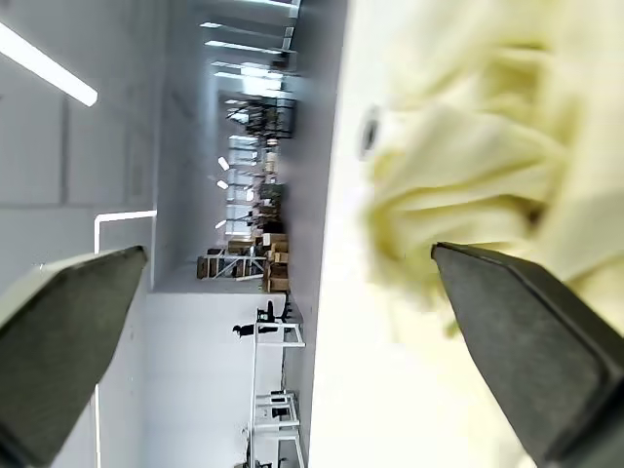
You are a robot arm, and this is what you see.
Which one is closer to the lens, point (514, 209) or point (51, 434), in this image?
It looks like point (51, 434) is nearer.
Which one is closer to the lens, point (522, 78) or point (95, 259), in this image?
It looks like point (95, 259) is nearer.
Which one is closer to the lens, point (540, 15) or point (78, 314), in this image?
It looks like point (78, 314) is nearer.
What distance separates point (36, 348) from the camera?
5.6 centimeters.
need distance point (36, 348) to point (95, 259)
I'd say 2.4 centimeters.
